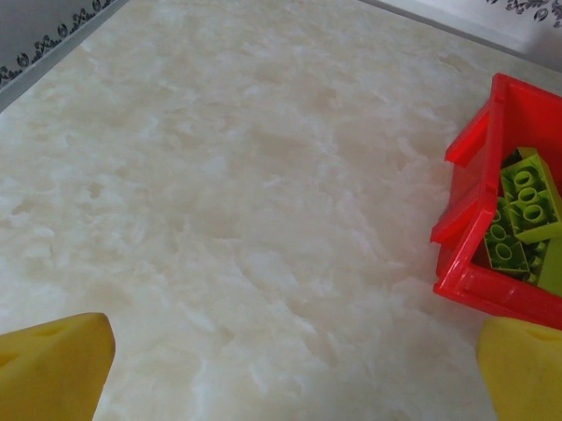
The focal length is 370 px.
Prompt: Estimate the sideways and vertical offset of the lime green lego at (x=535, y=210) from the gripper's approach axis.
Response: Right by 7.3 inches and down by 2.3 inches

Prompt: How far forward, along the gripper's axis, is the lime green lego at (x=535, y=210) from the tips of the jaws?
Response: 7.1 inches

